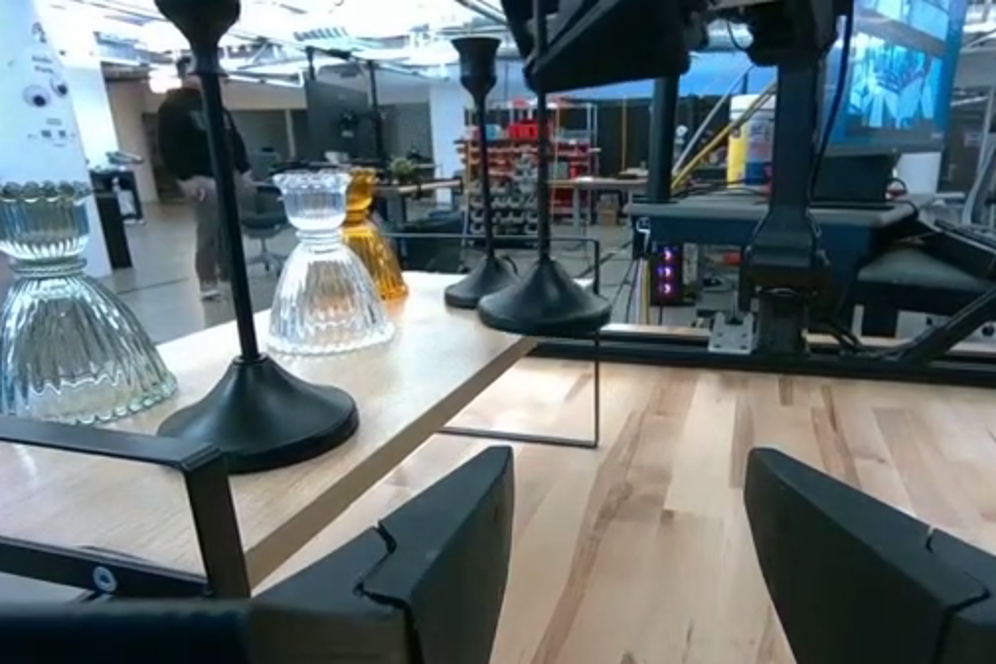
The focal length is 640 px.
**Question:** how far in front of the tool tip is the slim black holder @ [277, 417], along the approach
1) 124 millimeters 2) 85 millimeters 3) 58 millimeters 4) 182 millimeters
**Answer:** 1

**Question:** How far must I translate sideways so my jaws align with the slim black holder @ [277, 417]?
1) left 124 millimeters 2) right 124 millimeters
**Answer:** 1

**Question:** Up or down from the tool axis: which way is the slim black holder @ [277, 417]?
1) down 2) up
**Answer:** 1

